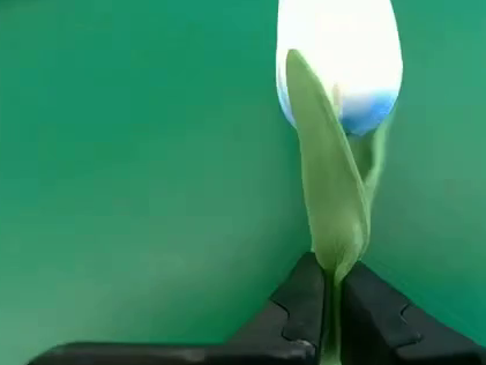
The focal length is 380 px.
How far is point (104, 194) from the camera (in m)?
0.115
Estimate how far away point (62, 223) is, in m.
0.113
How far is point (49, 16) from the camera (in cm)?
12.1
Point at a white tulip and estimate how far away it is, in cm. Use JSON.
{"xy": [338, 27], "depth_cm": 10.0}
